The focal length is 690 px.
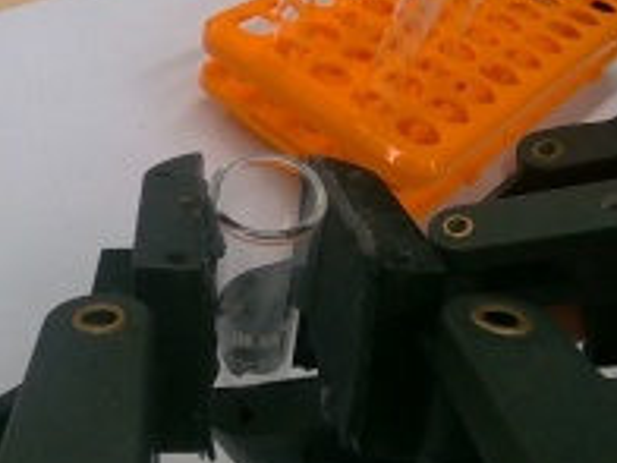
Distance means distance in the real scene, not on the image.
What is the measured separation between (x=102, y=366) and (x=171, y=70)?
305 mm

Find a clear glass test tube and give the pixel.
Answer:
(266, 253)

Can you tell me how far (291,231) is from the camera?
9.2 cm

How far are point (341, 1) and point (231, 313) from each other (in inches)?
10.66

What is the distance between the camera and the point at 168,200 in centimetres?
9.2

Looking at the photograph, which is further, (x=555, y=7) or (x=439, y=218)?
(x=555, y=7)

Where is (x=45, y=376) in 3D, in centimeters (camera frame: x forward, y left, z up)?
(6.2, 2.5, -1.4)

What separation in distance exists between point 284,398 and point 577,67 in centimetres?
30.6

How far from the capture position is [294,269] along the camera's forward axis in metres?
0.10

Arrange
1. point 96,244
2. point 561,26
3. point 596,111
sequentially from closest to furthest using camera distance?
point 96,244
point 561,26
point 596,111

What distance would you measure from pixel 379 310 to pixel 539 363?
18mm

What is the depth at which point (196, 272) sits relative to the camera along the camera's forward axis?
7.8cm

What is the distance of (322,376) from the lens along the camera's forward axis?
0.09 m

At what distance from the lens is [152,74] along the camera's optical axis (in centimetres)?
34.4

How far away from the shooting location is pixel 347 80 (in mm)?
298

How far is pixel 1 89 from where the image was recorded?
1.015 ft

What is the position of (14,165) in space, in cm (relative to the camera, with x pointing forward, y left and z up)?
(27.9, 12.7, 2.8)

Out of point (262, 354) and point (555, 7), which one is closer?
point (262, 354)
